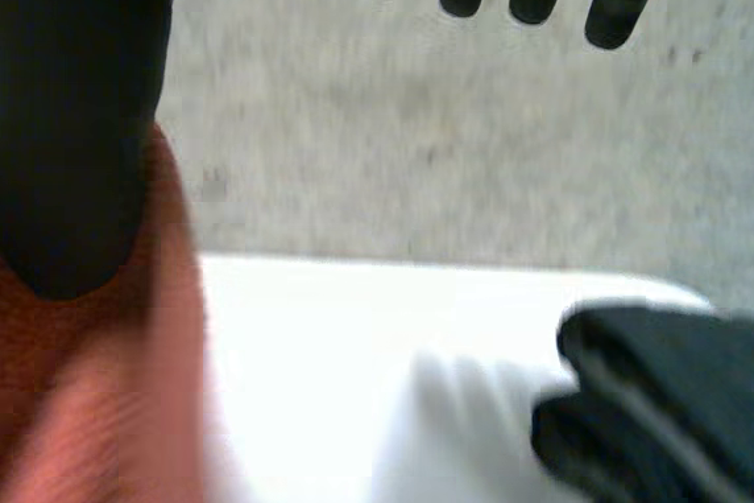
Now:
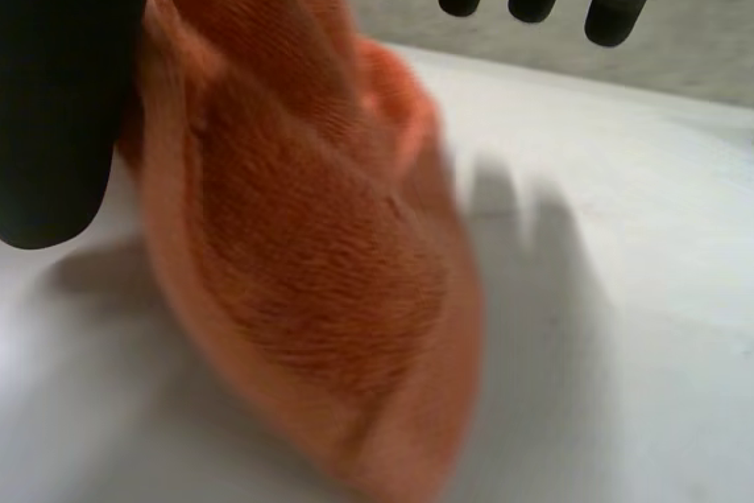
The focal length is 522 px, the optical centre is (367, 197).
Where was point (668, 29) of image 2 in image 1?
[471, 196]
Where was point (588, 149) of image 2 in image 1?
[343, 431]
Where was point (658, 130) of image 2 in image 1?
[461, 350]
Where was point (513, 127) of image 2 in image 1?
[237, 407]
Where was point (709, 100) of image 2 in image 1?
[540, 270]
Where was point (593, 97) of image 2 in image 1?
[388, 300]
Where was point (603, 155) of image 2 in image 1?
[361, 440]
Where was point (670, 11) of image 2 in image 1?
[466, 176]
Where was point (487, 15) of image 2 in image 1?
[252, 205]
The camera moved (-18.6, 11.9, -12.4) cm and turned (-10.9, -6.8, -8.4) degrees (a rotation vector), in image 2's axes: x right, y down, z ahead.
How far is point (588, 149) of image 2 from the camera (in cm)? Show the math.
In image 1: (343, 431)
Lens distortion: small
Without the rotation = (343, 431) rotated by (10.9, 6.8, 8.4) degrees = (380, 319)
Parallax in x = 380 - 588 = -208 px
Pixels from centre = 380 - 367 = 13 px
Depth = (focal length × move right - pixels from centre × move ahead) / parallax = (522 × (-18.6) - 13 × (-12.4)) / (-208) = (-9709.2 - (-161.2)) / (-208) = -9548 / (-208) = 45.9 cm
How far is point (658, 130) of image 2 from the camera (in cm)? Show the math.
In image 1: (461, 350)
Lens distortion: small
Without the rotation = (461, 350) rotated by (10.9, 6.8, 8.4) degrees = (505, 266)
Parallax in x = 505 - 658 = -153 px
Pixels from centre = 505 - 367 = 138 px
Depth = (focal length × move right - pixels from centre × move ahead) / parallax = (522 × (-18.6) - 138 × (-12.4)) / (-153) = (-9709.2 - (-1711.2)) / (-153) = -7998 / (-153) = 52.3 cm
